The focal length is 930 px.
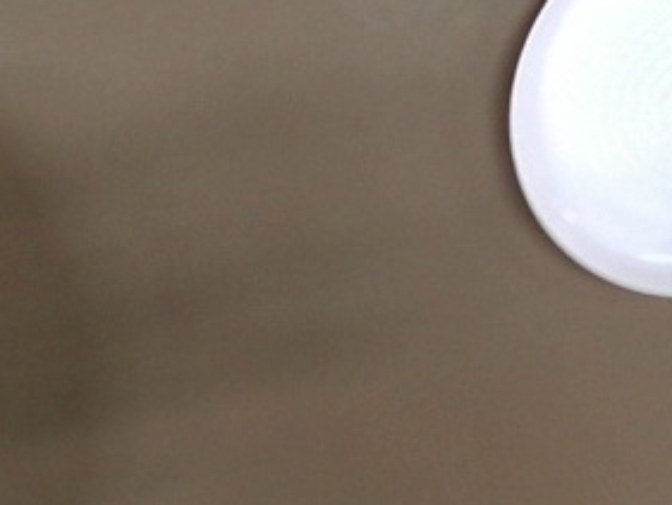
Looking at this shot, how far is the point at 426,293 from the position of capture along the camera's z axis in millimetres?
488

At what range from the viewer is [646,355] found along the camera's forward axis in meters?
0.49

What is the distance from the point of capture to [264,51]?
45.8cm

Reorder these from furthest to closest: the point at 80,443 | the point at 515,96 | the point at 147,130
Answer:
the point at 80,443, the point at 147,130, the point at 515,96

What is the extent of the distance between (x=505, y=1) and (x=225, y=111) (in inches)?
5.72

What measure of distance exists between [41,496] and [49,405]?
2.38 inches

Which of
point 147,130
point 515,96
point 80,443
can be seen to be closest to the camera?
point 515,96

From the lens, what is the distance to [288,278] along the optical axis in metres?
0.49

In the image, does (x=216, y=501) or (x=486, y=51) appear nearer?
(x=486, y=51)

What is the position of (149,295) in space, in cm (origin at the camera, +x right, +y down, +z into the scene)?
(-10.0, 2.4, 49.7)

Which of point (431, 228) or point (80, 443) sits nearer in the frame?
point (431, 228)

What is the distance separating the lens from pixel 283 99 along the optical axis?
464mm

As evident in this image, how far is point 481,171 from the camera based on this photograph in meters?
0.47

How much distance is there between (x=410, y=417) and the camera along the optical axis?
1.668 ft

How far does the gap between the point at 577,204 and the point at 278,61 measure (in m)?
0.16

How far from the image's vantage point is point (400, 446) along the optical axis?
0.51m

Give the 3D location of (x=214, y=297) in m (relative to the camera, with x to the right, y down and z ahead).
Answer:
(-0.065, 0.025, 0.495)

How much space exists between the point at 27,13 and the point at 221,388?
0.714 feet

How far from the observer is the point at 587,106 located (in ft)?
1.49

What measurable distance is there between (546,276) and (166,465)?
0.781 feet

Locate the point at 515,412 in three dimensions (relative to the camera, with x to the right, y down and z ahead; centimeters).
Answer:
(9.8, 8.8, 50.4)

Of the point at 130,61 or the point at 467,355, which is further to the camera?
the point at 467,355

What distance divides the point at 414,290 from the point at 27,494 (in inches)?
10.19
